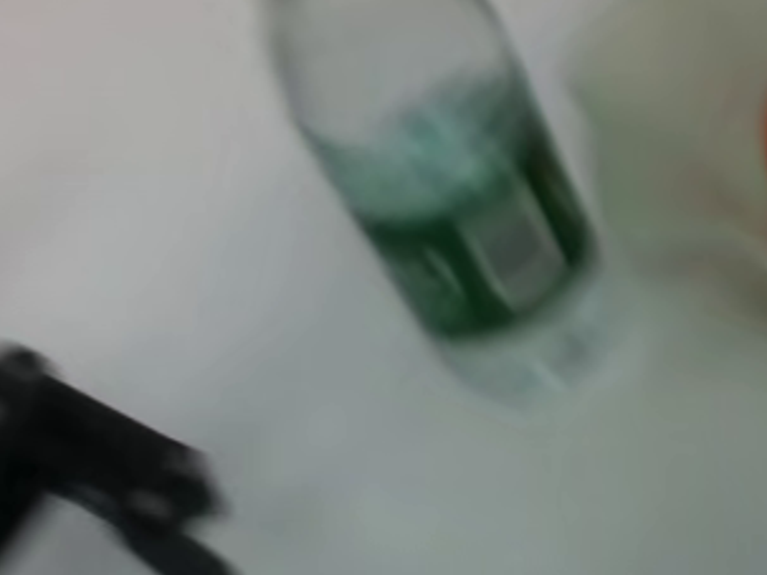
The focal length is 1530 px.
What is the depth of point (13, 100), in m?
0.630
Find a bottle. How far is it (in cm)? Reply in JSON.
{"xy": [411, 97], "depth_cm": 37.1}
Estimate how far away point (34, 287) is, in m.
0.552
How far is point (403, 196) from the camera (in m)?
0.383
